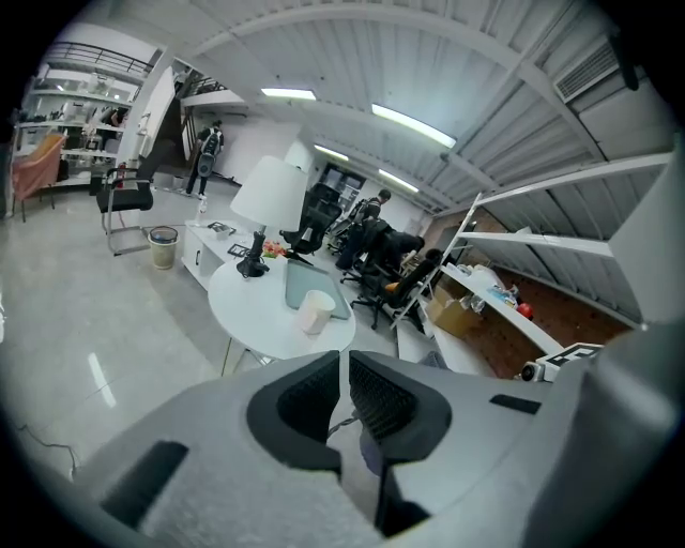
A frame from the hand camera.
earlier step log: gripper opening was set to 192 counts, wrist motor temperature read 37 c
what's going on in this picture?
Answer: a gripper is facing a round white table with a lamp, a tray and a cup on it, in a workshop-like room with shelves, office chairs and a few people in the background.
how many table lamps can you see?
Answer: there's just one table lamp.
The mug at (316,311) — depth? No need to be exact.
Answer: 0.4 m
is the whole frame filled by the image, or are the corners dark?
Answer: the corners are dark, since the fisheye view leaves a black border around the image.
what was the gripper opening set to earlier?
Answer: it was set to 192 counts.
